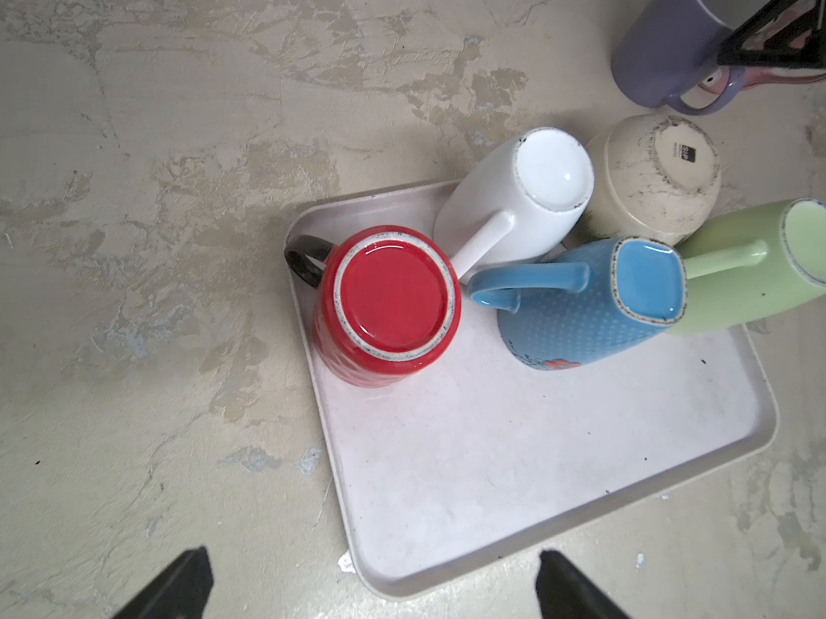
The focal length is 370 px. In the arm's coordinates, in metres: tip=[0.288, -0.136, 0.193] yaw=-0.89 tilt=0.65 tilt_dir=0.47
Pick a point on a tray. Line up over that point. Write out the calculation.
Tray: at (489, 452)
Going straight down, the gripper lands at: (338, 443)
Gap right in the image ≈ 0.113 m
Gap up in the image ≈ -0.009 m
Image right, in the arm's axes = (cos(yaw), sin(yaw)) = (cos(-0.89), sin(-0.89)) = (0.629, -0.777)
Image up, in the arm's axes = (-sin(yaw), cos(yaw)) = (0.777, 0.629)
Move = gap right × image right + gap up × image up = 0.113 × (0.629, -0.777) + (-0.009) × (0.777, 0.629) = (0.064, -0.093) m
Target = tip + move = (0.288, -0.136) + (0.064, -0.093) = (0.352, -0.229) m
Length of the move = √(0.064² + (-0.093)²) = 0.113 m
Lined up already (within 0.02 m)? 0.113 ≥ 0.02, so no
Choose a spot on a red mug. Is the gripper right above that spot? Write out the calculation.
Red mug: at (389, 293)
Going straight down, the gripper lands at: (338, 443)
Gap right in the image ≈ 0.020 m
Gap up in the image ≈ 0.082 m
Image right, in the arm's axes = (cos(yaw), sin(yaw)) = (cos(-0.89), sin(-0.89)) = (0.629, -0.777)
Image up, in the arm's axes = (-sin(yaw), cos(yaw)) = (0.777, 0.629)
Move = gap right × image right + gap up × image up = 0.020 × (0.629, -0.777) + 0.082 × (0.777, 0.629) = (0.076, 0.036) m
Target = tip + move = (0.288, -0.136) + (0.076, 0.036) = (0.364, -0.100) m
Length of the move = √(0.076² + 0.036²) = 0.084 m
Lined up (within 0.02 m)? 0.084 ≥ 0.02, so no
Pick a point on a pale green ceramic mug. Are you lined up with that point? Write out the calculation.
Pale green ceramic mug: at (770, 255)
Going straight down, the gripper lands at: (338, 443)
Gap right in the image ≈ 0.268 m
Gap up in the image ≈ 0.113 m
Image right, in the arm's axes = (cos(yaw), sin(yaw)) = (cos(-0.89), sin(-0.89)) = (0.629, -0.777)
Image up, in the arm's axes = (-sin(yaw), cos(yaw)) = (0.777, 0.629)
Move = gap right × image right + gap up × image up = 0.268 × (0.629, -0.777) + 0.113 × (0.777, 0.629) = (0.256, -0.137) m
Target = tip + move = (0.288, -0.136) + (0.256, -0.137) = (0.544, -0.273) m
Length of the move = √(0.256² + (-0.137)²) = 0.290 m
Lined up (within 0.02 m)? 0.290 ≥ 0.02, so no
